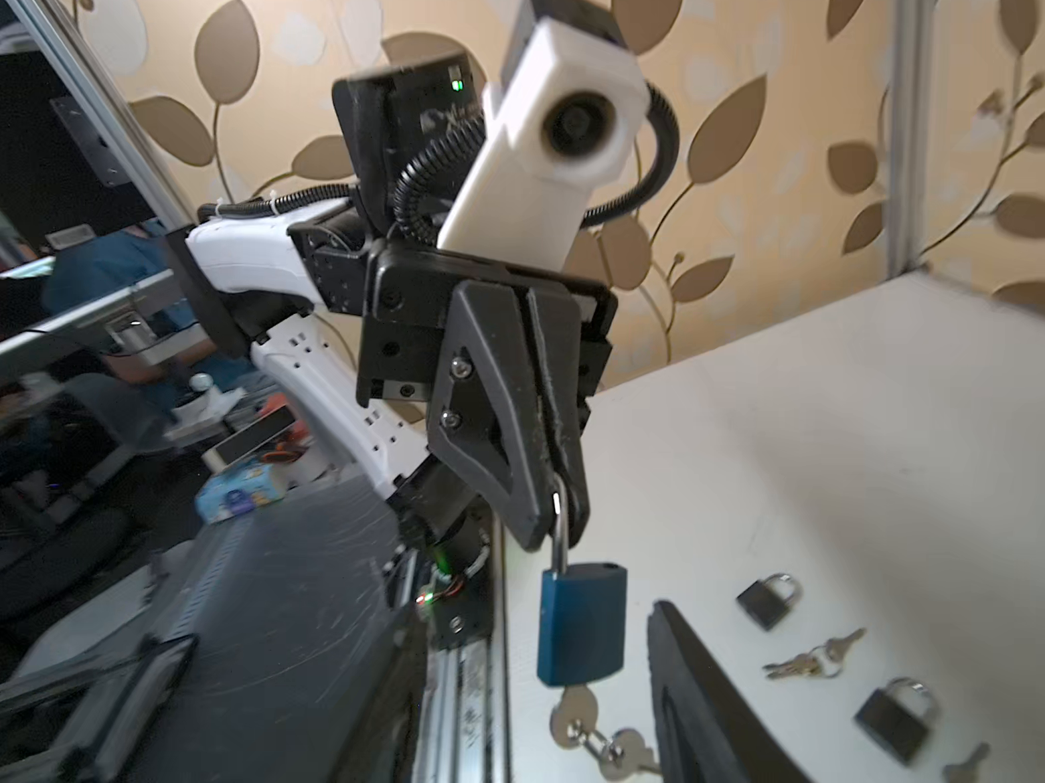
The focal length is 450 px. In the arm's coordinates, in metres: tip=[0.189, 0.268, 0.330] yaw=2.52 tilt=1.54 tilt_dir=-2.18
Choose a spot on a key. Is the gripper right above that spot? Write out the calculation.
Key: pixel (626, 756)
Where the gripper would land: (568, 698)
Offset right in the image ≈ 0.017 m
Offset up in the image ≈ -0.029 m
Image right, in the arm's axes = (cos(yaw), sin(yaw)) = (cos(2.52), sin(2.52)) = (-0.813, 0.582)
Image up, in the arm's axes = (-sin(yaw), cos(yaw)) = (-0.582, -0.813)
Move = offset right * image right + offset up * image up = 0.017 * (-0.813, 0.582) + (-0.029) * (-0.582, -0.813) = (0.003, 0.033) m
Goal = tip + move = (0.189, 0.268) + (0.003, 0.033) = (0.192, 0.301) m
Distance to move = sqrt(0.003^2 + 0.033^2) = 0.033 m
Lined up (within 0.02 m)? 0.033 >= 0.02, so no
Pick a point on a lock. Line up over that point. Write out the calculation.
Lock: pixel (898, 731)
Where the gripper would land: (568, 698)
Offset right in the image ≈ 0.152 m
Offset up in the image ≈ 0.092 m (measured parallel to the ground, though from here the point appears below the landing spot)
Image right, in the arm's axes = (cos(yaw), sin(yaw)) = (cos(2.52), sin(2.52)) = (-0.813, 0.582)
Image up, in the arm's axes = (-sin(yaw), cos(yaw)) = (-0.582, -0.813)
Move = offset right * image right + offset up * image up = 0.152 * (-0.813, 0.582) + 0.092 * (-0.582, -0.813) = (-0.177, 0.014) m
Goal = tip + move = (0.189, 0.268) + (-0.177, 0.014) = (0.012, 0.282) m
Distance to move = sqrt((-0.177)^2 + 0.014^2) = 0.178 m
Lined up already (within 0.02 m)? 0.178 >= 0.02, so no
